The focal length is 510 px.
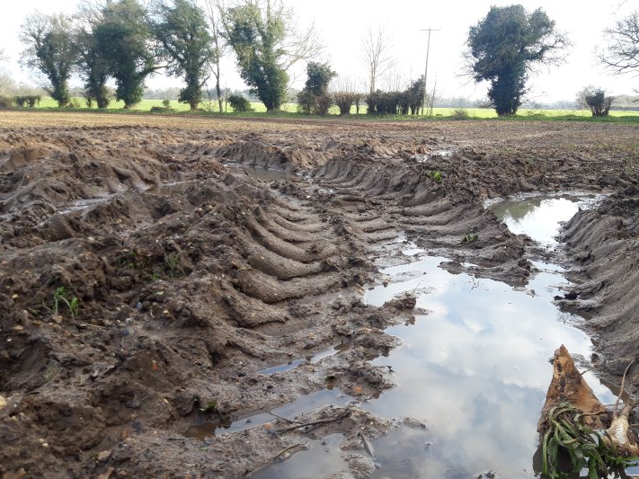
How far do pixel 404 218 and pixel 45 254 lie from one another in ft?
19.8

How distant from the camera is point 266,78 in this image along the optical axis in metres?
38.7

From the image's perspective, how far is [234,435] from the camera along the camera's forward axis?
138 inches

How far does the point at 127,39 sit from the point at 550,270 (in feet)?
138

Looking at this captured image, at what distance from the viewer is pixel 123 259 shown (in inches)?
218

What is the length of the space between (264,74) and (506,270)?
35100mm

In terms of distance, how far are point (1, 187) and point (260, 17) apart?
3292cm

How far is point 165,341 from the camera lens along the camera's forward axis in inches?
167

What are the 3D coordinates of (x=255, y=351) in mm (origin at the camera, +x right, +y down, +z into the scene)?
(-566, 997, 4523)

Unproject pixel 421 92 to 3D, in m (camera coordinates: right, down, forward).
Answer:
(7.36, -10.59, 36.58)

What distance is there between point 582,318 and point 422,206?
15.3 feet

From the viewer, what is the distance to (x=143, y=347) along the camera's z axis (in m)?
3.82

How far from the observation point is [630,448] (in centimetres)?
328

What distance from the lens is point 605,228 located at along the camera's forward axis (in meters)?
7.49

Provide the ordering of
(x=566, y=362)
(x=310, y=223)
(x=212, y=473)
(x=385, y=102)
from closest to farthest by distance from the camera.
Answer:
1. (x=212, y=473)
2. (x=566, y=362)
3. (x=310, y=223)
4. (x=385, y=102)

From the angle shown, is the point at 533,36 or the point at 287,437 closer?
the point at 287,437

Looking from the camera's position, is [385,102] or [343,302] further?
[385,102]

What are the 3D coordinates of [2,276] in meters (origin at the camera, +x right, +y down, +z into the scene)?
(-2.95, 0.34, 4.75)

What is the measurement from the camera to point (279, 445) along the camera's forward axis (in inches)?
135

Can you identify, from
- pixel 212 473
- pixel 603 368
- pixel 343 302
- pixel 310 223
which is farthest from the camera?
pixel 310 223

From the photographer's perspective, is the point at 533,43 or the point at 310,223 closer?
the point at 310,223

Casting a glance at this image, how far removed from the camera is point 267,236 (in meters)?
7.20

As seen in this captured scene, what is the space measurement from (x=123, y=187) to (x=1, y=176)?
94.0 inches
